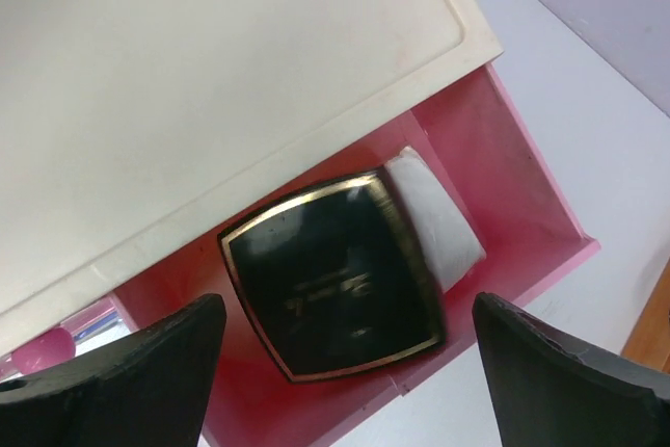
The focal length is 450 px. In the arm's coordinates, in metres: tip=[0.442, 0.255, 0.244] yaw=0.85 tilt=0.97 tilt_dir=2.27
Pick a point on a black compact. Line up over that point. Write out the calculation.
Black compact: pixel (337, 290)
Where the gripper would land: (347, 301)
Gap right in the image: about -0.004 m
Gap up in the image: about 0.003 m
Image right, in the arm's axes = (cos(yaw), sin(yaw)) = (cos(0.85), sin(0.85)) = (0.660, 0.751)
Image up, in the arm's axes = (-sin(yaw), cos(yaw)) = (-0.751, 0.660)
Move = gap right * image right + gap up * image up = -0.004 * (0.660, 0.751) + 0.003 * (-0.751, 0.660) = (-0.005, -0.001) m
New position = tip + move = (0.442, 0.255) + (-0.005, -0.001) = (0.437, 0.254) m
Length of the move = sqrt((-0.005)^2 + (-0.001)^2) = 0.005 m
Already lined up (within 0.02 m)? 0.005 < 0.02, so yes
